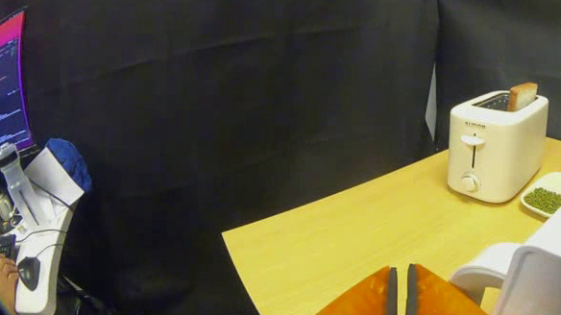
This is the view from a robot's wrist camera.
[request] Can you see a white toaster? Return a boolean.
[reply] true
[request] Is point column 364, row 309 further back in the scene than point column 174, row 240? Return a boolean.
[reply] false
